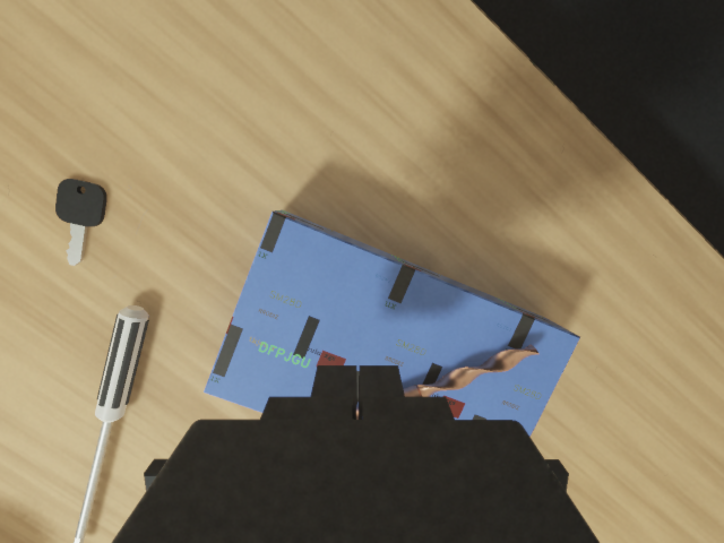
[INFO] the box seen at x=377, y=321 depth from viewpoint: 18.2 centimeters
[INFO] depth at pixel x=111, y=260: 20.5 centimeters
[INFO] the key seen at x=79, y=212 depth value: 19.7 centimeters
[INFO] camera depth of pixel x=362, y=286: 17.9 centimeters
